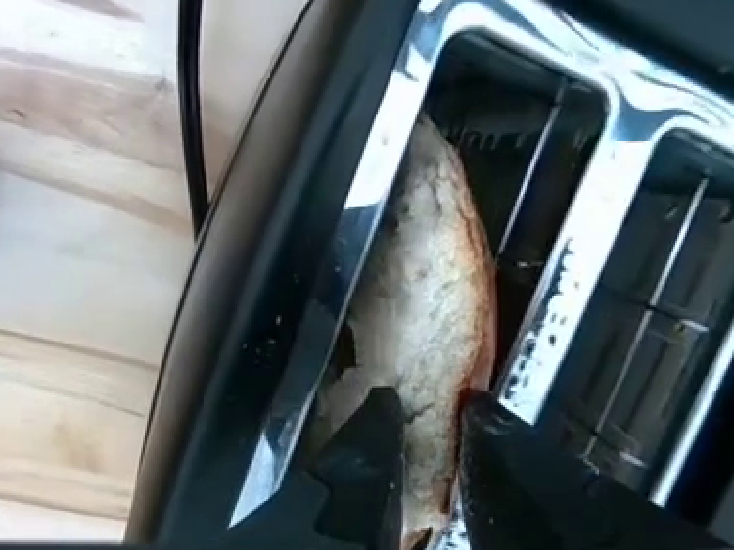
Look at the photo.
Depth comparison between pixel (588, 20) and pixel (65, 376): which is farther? That's pixel (65, 376).
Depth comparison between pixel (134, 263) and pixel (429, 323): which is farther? That's pixel (134, 263).
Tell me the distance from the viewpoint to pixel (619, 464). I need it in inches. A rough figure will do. Roughly 5 inches from the viewpoint.
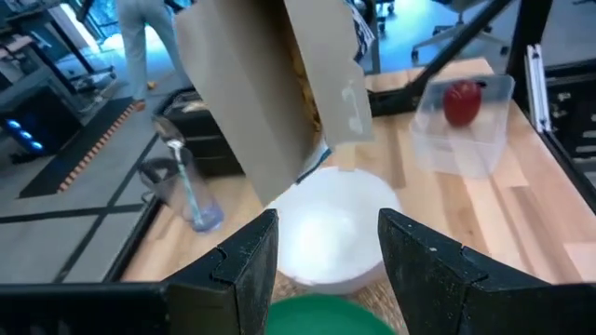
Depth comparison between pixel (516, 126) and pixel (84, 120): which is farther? That's pixel (84, 120).
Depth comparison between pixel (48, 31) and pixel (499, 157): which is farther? That's pixel (48, 31).
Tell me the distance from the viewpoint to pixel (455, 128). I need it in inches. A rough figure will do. Roughly 23 inches from the viewpoint.
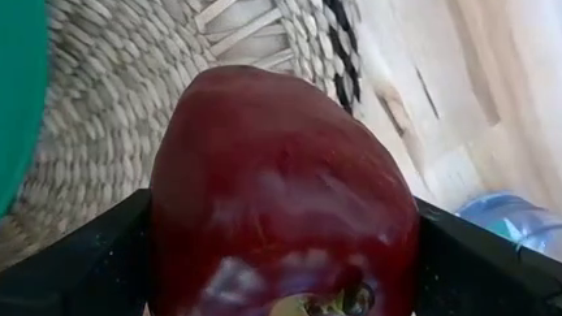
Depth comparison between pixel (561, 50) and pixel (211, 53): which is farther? That's pixel (561, 50).
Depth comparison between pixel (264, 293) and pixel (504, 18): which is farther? That's pixel (504, 18).
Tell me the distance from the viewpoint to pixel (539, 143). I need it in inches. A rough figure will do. Roughly 9 inches from the viewpoint.
